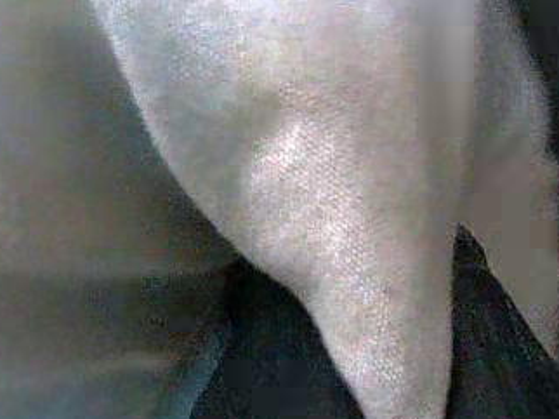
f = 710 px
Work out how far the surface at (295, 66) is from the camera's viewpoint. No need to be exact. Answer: ~57 millimeters
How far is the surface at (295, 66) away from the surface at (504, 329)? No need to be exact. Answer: ~28 millimeters
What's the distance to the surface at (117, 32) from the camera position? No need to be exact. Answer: ~58 millimeters
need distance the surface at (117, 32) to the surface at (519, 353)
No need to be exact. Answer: ~43 millimeters
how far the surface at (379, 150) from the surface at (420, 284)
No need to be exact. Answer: ~12 millimeters
